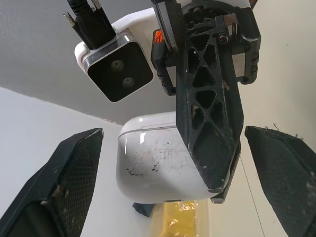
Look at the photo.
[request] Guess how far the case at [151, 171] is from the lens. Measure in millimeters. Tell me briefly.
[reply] It's roughly 95mm from the lens.
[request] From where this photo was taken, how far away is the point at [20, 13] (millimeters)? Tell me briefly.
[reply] Roughly 627mm from the viewpoint.
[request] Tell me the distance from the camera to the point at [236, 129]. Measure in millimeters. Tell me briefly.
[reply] Approximately 80mm.
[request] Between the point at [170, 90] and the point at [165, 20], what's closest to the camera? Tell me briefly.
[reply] That's the point at [165, 20].
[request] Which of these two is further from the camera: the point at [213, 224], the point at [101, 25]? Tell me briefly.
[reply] The point at [213, 224] is the more distant one.
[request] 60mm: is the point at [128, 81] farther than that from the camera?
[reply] yes
